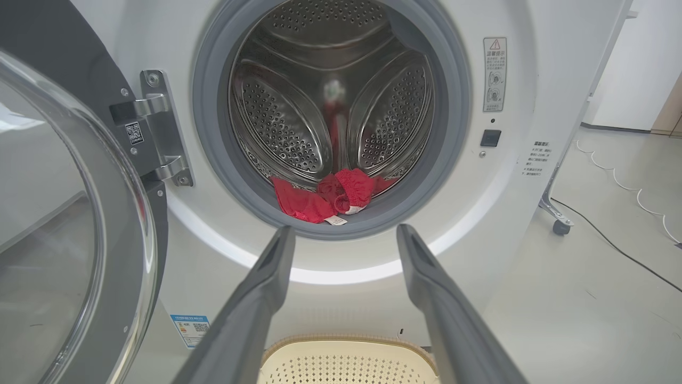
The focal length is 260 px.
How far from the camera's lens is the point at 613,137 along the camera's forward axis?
2040mm

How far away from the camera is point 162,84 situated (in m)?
0.280

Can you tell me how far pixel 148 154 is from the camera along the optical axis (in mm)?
275

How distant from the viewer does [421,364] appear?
0.425m

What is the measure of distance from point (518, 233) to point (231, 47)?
45.2 centimetres

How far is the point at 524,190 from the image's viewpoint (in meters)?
0.351

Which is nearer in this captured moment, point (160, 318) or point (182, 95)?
point (182, 95)

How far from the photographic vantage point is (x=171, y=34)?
25.9cm

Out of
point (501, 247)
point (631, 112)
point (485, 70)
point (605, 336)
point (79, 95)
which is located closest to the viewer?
point (79, 95)

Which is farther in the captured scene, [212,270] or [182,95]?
[212,270]

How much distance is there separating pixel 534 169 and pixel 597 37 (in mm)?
154

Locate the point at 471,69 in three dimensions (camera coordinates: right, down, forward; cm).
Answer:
(14.6, -15.4, 29.0)

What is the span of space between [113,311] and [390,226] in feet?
1.078

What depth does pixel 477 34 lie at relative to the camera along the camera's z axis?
27.2 centimetres

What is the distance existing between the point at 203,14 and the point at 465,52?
278mm

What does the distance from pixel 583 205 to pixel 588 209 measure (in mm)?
28

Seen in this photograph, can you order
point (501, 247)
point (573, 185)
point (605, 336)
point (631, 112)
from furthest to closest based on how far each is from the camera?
point (631, 112) → point (573, 185) → point (605, 336) → point (501, 247)

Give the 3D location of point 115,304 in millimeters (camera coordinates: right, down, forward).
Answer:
(-200, 87, 221)

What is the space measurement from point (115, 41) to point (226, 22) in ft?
0.367

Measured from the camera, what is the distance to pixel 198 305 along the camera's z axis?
45.3 centimetres

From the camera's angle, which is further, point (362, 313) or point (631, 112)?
point (631, 112)

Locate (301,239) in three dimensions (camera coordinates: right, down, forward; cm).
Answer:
(-6.3, 5.2, 40.1)

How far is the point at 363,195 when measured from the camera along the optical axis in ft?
1.303
